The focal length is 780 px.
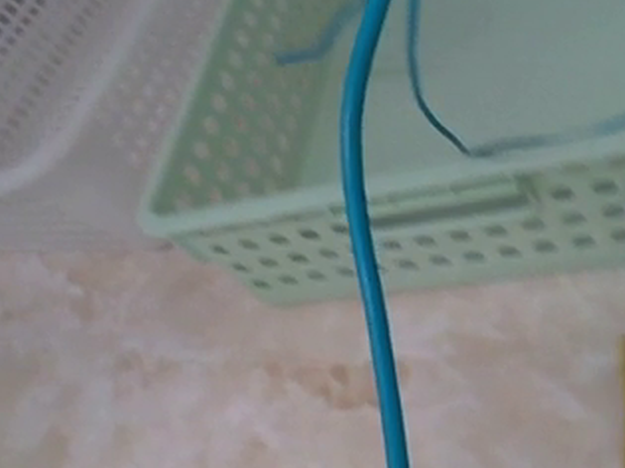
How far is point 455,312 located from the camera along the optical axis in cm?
32.6

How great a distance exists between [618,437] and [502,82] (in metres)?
0.202

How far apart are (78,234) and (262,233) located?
171mm

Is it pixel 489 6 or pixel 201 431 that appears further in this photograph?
pixel 489 6

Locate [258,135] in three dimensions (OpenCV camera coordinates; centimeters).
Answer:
(-2.5, -4.8, 40.5)

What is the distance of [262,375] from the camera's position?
361 mm

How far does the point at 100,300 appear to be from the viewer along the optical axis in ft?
1.508

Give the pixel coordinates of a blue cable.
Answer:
[364,238]

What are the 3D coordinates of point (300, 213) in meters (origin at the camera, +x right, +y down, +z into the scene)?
(-0.004, -0.007, 0.288)

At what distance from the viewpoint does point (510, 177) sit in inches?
9.77

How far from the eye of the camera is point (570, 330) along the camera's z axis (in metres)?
0.292

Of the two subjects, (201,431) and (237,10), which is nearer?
(201,431)

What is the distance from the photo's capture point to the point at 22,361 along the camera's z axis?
463 mm

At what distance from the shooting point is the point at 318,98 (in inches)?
18.04

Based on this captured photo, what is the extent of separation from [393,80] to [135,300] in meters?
0.186

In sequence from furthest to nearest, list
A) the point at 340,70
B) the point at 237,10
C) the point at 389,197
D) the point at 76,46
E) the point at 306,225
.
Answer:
the point at 76,46 → the point at 340,70 → the point at 237,10 → the point at 306,225 → the point at 389,197

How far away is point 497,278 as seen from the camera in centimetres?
32.1

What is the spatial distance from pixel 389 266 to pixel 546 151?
0.337 feet
